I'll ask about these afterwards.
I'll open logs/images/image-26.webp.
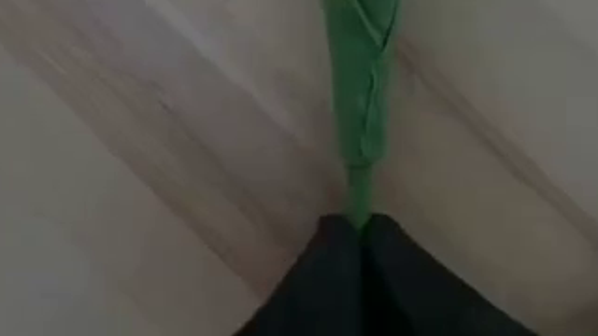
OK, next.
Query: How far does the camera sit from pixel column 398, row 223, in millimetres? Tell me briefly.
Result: The camera is 103 mm from pixel column 398, row 223.
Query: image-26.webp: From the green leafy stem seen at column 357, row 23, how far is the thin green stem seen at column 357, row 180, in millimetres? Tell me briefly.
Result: Just about 26 mm.
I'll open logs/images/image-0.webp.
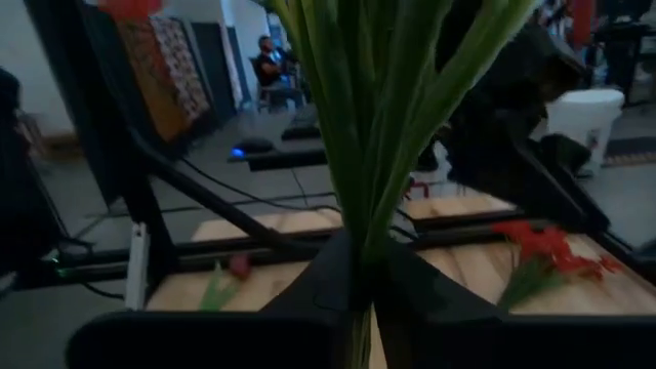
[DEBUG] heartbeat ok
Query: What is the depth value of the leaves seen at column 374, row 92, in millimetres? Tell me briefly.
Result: It's roughly 91 mm from the lens.
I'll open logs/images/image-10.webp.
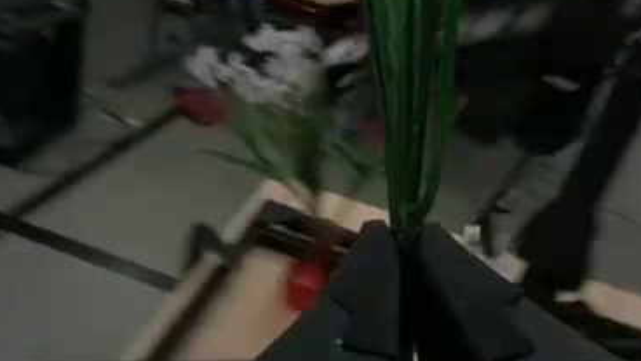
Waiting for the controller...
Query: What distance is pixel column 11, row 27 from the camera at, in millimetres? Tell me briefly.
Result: Approximately 2129 mm.
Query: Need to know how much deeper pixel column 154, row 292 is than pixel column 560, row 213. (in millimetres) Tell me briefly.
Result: Close to 1243 mm.
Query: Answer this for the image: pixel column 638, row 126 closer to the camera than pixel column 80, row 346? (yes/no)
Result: yes
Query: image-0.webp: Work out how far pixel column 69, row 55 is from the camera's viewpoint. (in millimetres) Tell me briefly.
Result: I'd estimate 436 mm.
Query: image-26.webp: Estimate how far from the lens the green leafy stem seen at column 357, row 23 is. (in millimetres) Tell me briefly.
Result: I'd estimate 98 mm.
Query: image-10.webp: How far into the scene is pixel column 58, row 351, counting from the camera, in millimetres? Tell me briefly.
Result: About 1620 mm from the camera.
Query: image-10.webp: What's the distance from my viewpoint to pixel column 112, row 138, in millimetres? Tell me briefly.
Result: Roughly 2704 mm from the viewpoint.
